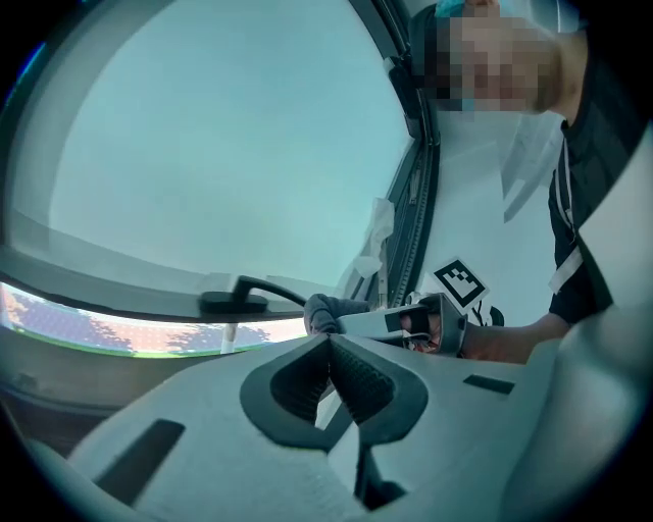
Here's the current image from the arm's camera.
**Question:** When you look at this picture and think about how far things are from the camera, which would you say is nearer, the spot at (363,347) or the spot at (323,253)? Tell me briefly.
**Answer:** The spot at (363,347), it seems.

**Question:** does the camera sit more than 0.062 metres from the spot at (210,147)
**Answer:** Yes

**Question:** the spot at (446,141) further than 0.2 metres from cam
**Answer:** Yes

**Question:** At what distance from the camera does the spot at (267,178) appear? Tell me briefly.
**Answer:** Depth: 0.223 metres.

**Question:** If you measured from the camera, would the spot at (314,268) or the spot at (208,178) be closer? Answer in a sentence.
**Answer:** It looks like the spot at (208,178) is nearer.

